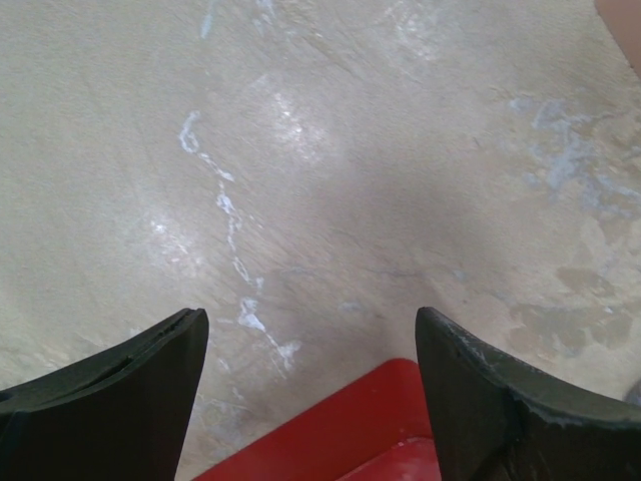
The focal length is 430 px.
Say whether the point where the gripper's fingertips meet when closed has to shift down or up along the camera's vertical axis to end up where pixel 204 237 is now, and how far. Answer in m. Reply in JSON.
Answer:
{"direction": "up", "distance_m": 0.028}

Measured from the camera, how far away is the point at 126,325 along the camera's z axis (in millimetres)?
209

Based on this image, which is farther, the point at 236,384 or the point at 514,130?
the point at 236,384

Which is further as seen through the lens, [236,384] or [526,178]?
[236,384]

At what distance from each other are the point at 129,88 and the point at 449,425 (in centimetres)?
18.5

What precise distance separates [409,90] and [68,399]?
0.551ft

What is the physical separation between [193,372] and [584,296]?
0.17m

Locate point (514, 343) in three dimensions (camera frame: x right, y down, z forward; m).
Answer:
(0.092, 0.049, 0.200)

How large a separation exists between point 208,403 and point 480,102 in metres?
0.19

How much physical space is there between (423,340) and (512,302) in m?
0.08

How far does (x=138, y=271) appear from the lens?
0.20 meters

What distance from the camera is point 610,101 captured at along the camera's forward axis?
18.3 cm

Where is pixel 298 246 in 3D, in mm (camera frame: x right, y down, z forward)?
(-10, 3, 199)

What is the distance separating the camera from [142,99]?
194mm

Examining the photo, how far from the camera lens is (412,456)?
198 millimetres

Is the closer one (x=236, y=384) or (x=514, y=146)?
(x=514, y=146)

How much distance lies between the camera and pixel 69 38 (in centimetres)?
19.2

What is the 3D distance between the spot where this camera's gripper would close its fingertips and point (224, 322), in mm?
73

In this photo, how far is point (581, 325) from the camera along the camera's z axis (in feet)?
0.65

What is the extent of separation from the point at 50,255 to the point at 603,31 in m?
0.27

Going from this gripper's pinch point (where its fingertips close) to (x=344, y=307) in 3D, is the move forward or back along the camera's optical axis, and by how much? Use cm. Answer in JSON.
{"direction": "forward", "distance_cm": 5.4}

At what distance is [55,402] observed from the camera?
0.232ft

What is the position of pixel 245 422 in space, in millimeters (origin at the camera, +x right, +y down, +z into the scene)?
(-37, 90, 213)

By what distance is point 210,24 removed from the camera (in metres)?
0.19

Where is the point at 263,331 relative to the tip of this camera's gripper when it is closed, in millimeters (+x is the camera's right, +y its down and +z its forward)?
(-23, 17, 58)
